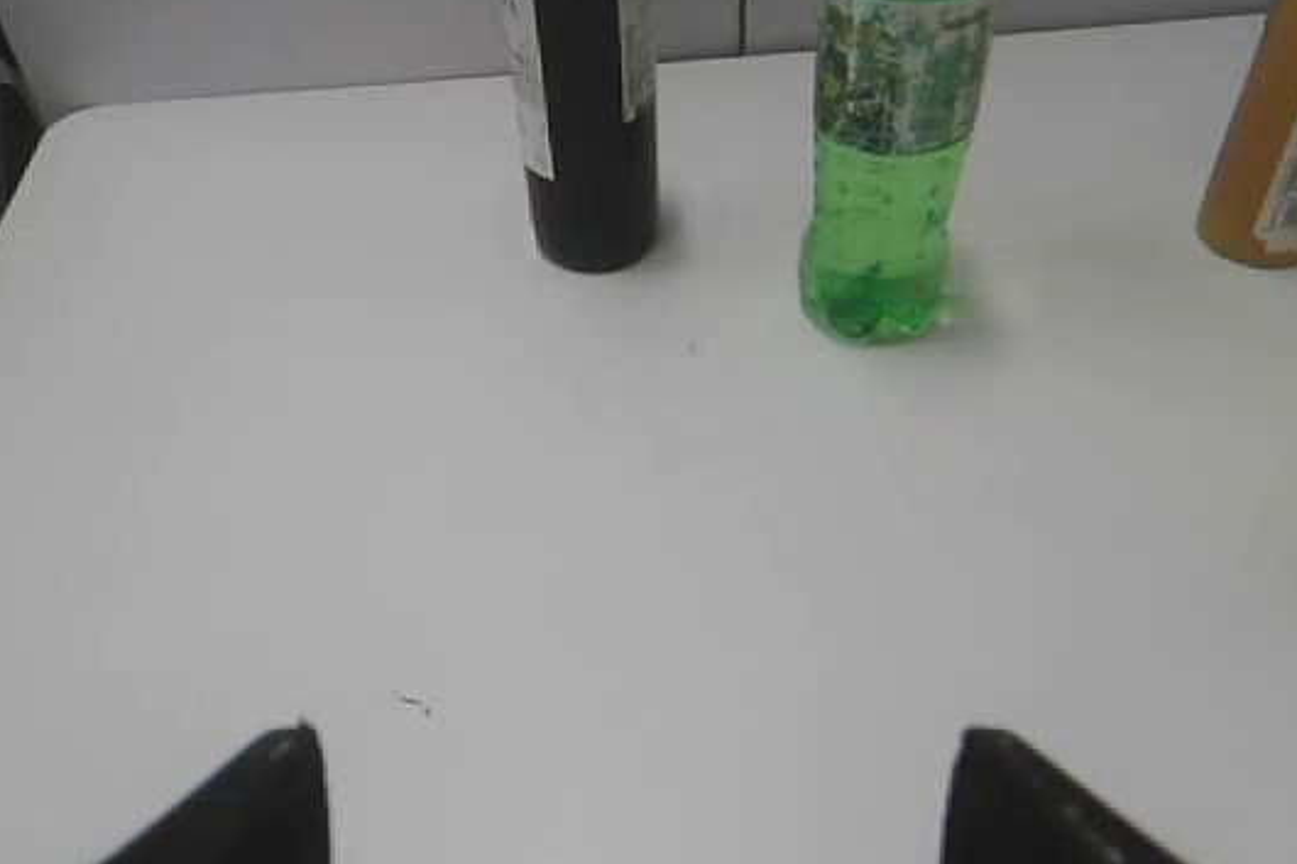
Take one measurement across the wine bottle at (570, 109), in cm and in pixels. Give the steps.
Real size ~ 5.6 cm
Opposite edges: (516, 111), (657, 107)
Apparent size = sqrt((657 - 516)**2 + (111 - 107)**2) = 141 px
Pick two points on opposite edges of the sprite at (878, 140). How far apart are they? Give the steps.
Real size ~ 5.3 cm
Opposite edges: (814, 136), (968, 147)
Apparent size = sqrt((968 - 814)**2 + (147 - 136)**2) = 154 px
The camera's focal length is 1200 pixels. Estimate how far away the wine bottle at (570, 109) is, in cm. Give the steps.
Depth = focal length * real size / apparent size = 1200 * 5.6 / 141 = 47.7 cm
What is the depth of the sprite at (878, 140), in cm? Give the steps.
Depth = focal length * real size / apparent size = 1200 * 5.3 / 154 = 41.3 cm
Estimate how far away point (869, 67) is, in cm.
39.8
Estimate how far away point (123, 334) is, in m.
0.493
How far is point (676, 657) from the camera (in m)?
0.382
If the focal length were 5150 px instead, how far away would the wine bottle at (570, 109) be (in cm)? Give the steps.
Depth = focal length * real size / apparent size = 5150 * 5.6 / 141 = 204.5 cm
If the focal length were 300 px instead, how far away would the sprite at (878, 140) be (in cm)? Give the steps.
Depth = focal length * real size / apparent size = 300 * 5.3 / 154 = 10.3 cm
